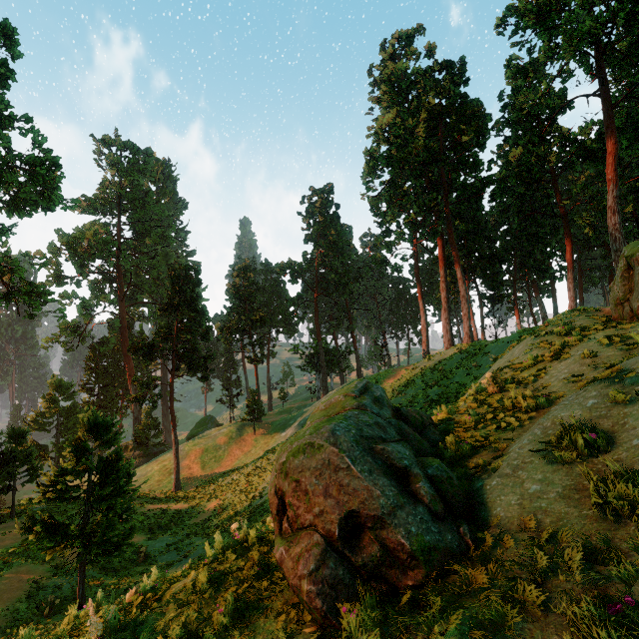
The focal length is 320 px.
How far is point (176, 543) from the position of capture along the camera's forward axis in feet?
67.2

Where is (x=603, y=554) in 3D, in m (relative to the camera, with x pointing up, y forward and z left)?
(-2.31, 3.14, -2.79)

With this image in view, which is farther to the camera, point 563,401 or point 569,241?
point 569,241

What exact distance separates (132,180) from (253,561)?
215 ft

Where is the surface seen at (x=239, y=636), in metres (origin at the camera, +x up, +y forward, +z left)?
(-4.28, 4.31, 1.08)

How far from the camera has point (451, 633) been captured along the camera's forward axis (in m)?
3.07

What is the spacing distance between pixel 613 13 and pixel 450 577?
27.6 meters

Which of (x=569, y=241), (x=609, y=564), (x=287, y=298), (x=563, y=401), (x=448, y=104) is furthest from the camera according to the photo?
(x=287, y=298)

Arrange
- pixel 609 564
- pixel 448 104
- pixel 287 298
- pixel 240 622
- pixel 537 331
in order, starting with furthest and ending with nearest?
pixel 287 298 > pixel 448 104 > pixel 537 331 > pixel 240 622 > pixel 609 564

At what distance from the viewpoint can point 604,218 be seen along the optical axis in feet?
135

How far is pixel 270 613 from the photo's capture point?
4.59m

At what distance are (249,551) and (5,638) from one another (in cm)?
1517

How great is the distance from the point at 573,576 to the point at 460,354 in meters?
24.6

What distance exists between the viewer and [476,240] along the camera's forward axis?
41.0 metres

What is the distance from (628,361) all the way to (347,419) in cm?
545

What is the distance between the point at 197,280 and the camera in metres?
36.9

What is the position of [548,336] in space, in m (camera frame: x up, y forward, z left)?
(-0.68, 12.38, -8.88)

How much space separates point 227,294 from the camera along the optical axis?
46688mm

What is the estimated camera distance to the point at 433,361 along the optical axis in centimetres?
3172

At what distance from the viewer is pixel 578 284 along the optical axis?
210 ft

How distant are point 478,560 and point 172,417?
3466 centimetres

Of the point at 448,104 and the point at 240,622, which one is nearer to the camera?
the point at 240,622

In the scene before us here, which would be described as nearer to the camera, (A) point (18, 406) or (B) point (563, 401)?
(B) point (563, 401)
